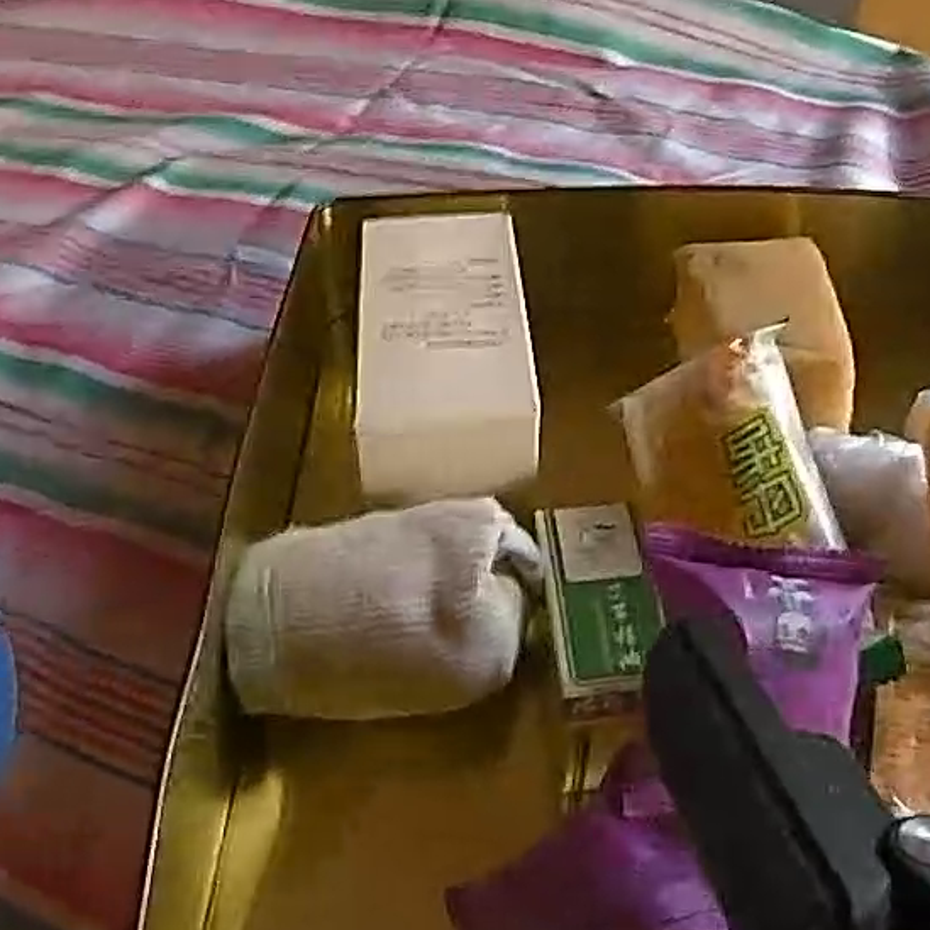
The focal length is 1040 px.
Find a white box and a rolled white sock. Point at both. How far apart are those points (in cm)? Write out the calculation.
White box: pixel (448, 356), depth ≈ 28.6 cm
Rolled white sock: pixel (376, 627), depth ≈ 23.2 cm
Difference in the image plane ≈ 6.5 cm
Depth difference = 28.6 − 23.2 = 5.4 cm
Straight-line distance = √(difference in the image plane² + depth difference²) = √(6.5² + 5.4²) = 8.5 cm
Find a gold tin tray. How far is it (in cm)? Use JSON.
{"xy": [334, 873], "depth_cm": 22.7}
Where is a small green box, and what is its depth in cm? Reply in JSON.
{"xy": [597, 602], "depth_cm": 23.9}
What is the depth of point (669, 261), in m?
0.354
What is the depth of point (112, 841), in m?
0.237
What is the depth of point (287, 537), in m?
0.259
